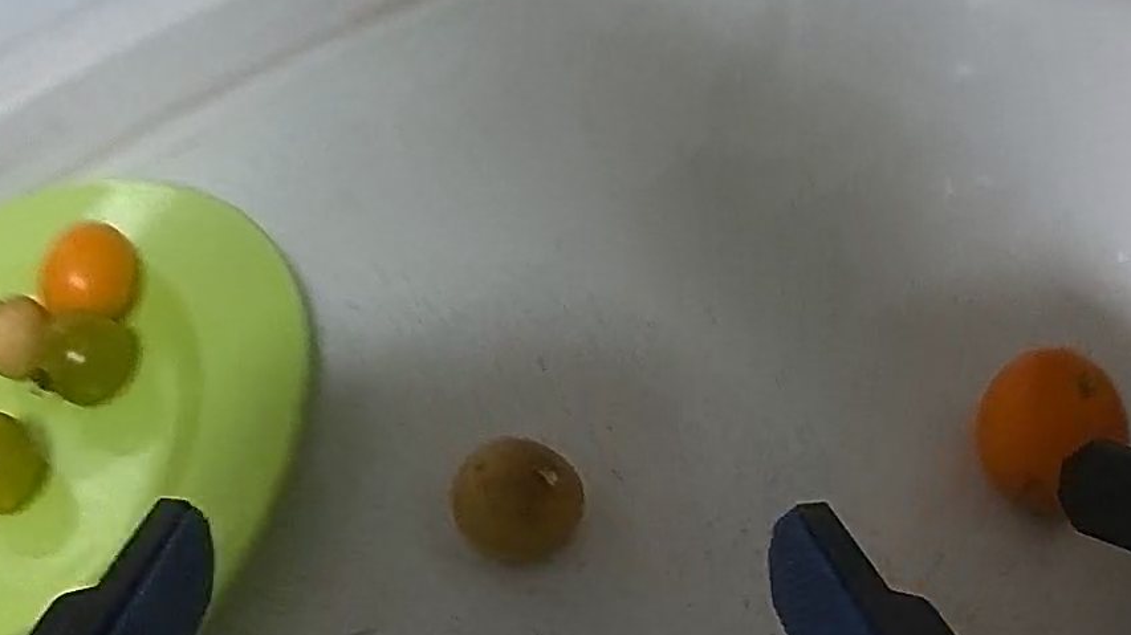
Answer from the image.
Turning the picture 90 degrees anticlockwise into portrait, which half would hold the green plate seen at (249, 322), the top or bottom? Return JSON.
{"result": "bottom"}
Would the NumPy slice img[:, img.shape[1] // 2:] include the part of the green plate seen at (249, 322)? Return JSON.
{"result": "no"}
